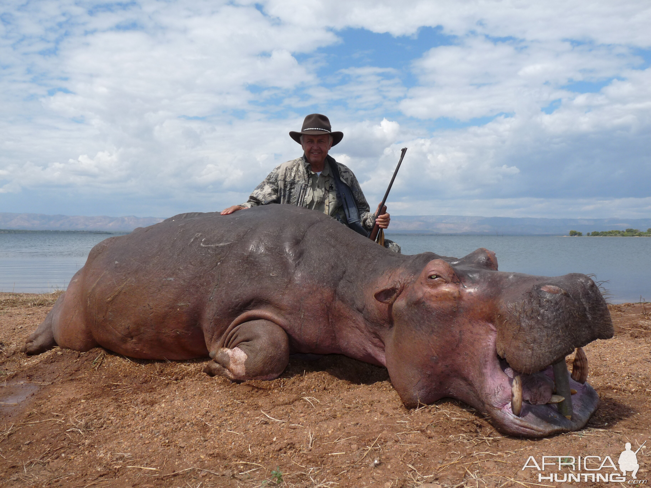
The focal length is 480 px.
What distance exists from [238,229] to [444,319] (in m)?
2.32

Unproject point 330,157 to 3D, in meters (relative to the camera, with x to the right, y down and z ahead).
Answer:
(0.08, -1.28, 7.14)

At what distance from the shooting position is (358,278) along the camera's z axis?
4273mm

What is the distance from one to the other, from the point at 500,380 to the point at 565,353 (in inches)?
18.7

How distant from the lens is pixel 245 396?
397 centimetres

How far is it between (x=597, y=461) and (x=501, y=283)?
1.13m

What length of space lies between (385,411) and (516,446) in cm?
98

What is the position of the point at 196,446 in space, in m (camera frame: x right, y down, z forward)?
(-0.86, 1.36, 3.22)

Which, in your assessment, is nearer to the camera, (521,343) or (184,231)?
(521,343)

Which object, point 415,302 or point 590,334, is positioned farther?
point 415,302

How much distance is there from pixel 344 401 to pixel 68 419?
2165 millimetres

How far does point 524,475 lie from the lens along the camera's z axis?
8.46 feet

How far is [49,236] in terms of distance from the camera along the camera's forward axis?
230 ft

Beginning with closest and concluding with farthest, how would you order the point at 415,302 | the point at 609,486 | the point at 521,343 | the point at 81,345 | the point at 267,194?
the point at 609,486 → the point at 521,343 → the point at 415,302 → the point at 81,345 → the point at 267,194

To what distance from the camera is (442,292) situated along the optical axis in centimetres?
336

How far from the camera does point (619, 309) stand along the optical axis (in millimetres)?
8438

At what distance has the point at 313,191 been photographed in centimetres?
692

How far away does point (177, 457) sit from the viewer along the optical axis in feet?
10.2

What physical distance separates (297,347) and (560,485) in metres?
2.51

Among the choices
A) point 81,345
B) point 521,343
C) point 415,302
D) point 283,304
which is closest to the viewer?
point 521,343

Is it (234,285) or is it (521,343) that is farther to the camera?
(234,285)

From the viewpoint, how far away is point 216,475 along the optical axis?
2.83 m

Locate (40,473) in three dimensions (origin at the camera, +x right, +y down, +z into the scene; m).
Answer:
(-1.79, 1.45, 3.03)
